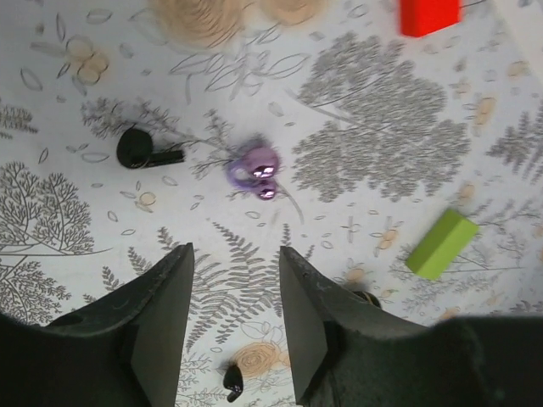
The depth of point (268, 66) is 16.7 cm.
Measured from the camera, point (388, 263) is 26.8 cm away.
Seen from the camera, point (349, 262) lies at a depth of 25.3 cm.
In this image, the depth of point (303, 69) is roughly 17.4 cm.
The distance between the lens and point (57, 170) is 15.4 cm.
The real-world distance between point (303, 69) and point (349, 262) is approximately 13.5 cm.
